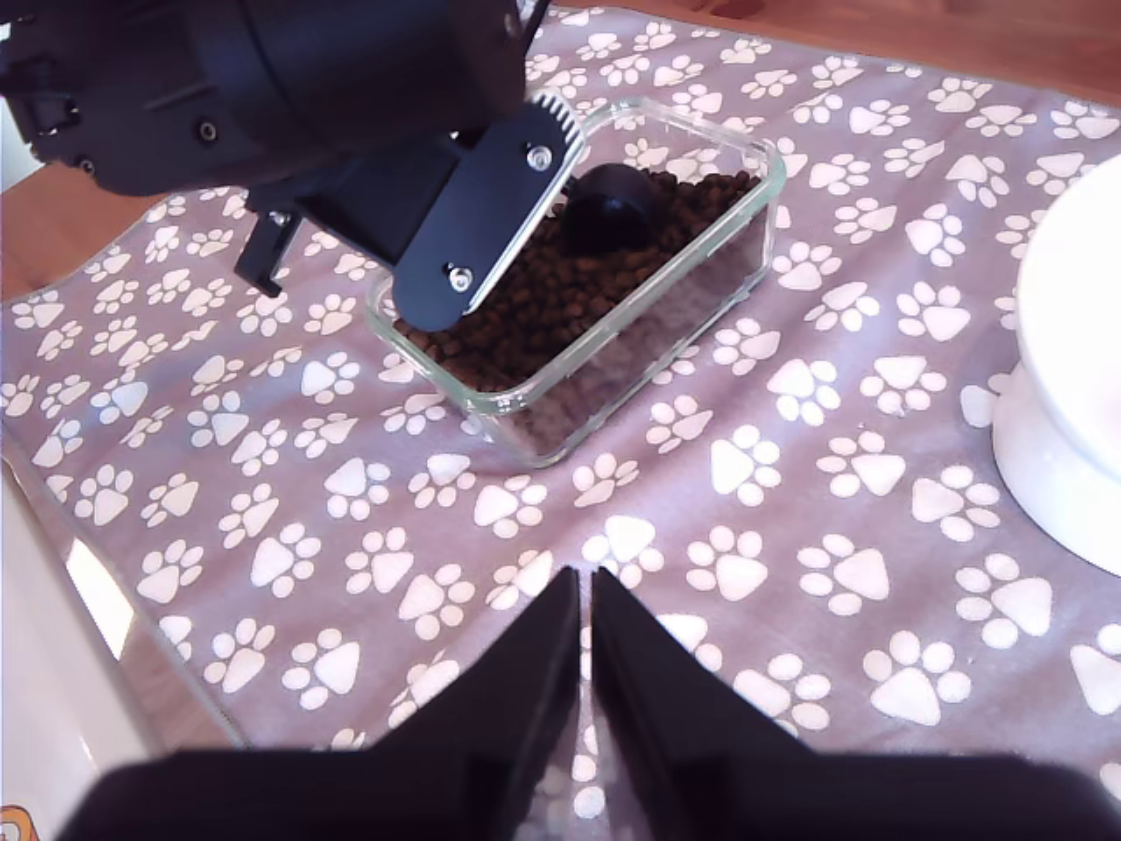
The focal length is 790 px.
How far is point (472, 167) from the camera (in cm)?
21.7
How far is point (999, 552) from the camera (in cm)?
28.8
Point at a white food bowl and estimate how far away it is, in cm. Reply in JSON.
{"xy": [1057, 421], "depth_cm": 24.9}
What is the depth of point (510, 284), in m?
0.386
